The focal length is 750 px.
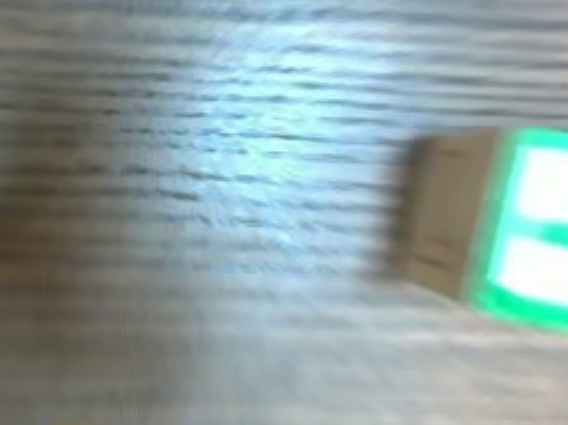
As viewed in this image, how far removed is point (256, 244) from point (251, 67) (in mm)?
33

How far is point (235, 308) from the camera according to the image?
5.70 inches

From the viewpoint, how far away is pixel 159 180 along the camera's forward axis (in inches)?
5.52

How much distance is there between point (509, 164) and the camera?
0.12 metres

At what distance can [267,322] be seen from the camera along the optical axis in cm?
14.6

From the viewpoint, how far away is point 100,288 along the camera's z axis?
5.46 inches

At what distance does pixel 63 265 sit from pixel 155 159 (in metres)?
0.03

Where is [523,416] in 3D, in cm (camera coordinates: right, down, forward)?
(4.6, 4.1, 15.8)

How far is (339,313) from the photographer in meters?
0.15

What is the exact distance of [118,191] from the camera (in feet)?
0.46

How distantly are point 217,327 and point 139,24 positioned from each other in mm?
59

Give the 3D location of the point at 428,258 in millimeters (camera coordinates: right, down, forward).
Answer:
(24, 8, 139)

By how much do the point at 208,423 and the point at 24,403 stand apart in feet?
0.12

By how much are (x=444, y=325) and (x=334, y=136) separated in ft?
0.14

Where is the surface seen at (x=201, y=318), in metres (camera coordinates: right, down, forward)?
(-0.016, 0.020, 0.143)

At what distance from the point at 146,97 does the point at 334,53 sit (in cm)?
3.6

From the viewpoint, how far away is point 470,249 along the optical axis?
125 mm

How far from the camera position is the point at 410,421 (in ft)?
0.50
